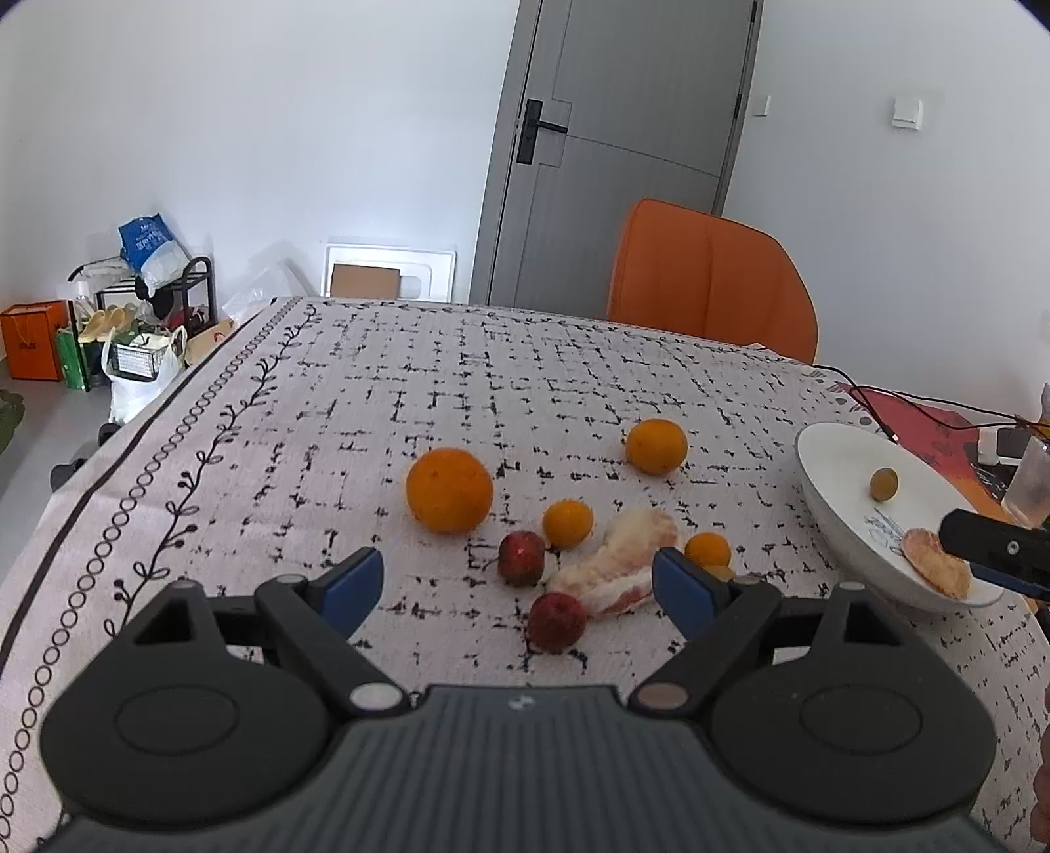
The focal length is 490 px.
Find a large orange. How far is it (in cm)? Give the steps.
Pixel: (446, 484)
Endpoints: (405, 490), (493, 490)
Size in pixels = 493 - 405 = 88 px
True size ~ 4.1 cm
Depth = focal length * true size / size in pixels = 490 * 4.1 / 88 = 22.8 cm
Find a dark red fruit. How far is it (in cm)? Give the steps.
Pixel: (556, 617)
Endpoints: (529, 616), (584, 630)
Size in pixels = sqrt((584 - 529)**2 + (630 - 616)**2) = 57 px
True size ~ 2.2 cm
Depth = focal length * true size / size in pixels = 490 * 2.2 / 57 = 18.9 cm
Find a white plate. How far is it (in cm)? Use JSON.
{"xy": [840, 457], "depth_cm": 32.7}
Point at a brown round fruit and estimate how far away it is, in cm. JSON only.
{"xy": [884, 481], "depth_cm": 30.5}
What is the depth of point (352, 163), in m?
1.389
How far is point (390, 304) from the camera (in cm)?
49.4
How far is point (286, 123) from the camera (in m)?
1.262
